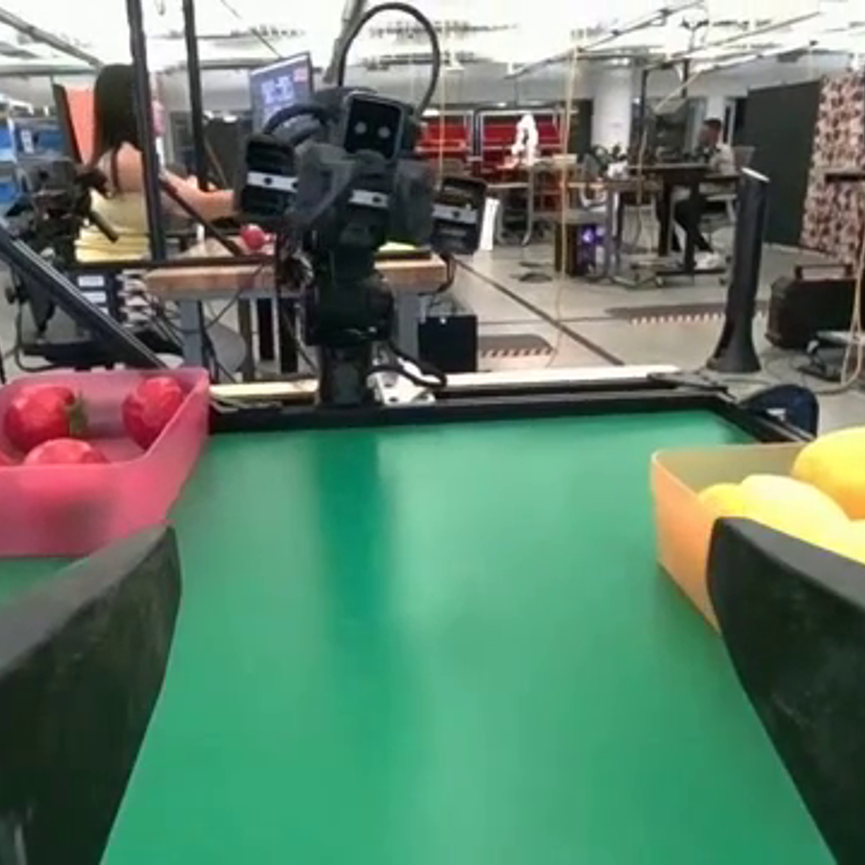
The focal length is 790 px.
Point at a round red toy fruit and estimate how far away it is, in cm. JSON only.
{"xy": [46, 412], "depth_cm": 68.9}
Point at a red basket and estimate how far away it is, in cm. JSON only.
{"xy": [25, 512], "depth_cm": 52.2}
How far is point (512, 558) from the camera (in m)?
0.503
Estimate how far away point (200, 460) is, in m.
0.703
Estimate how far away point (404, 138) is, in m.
0.588
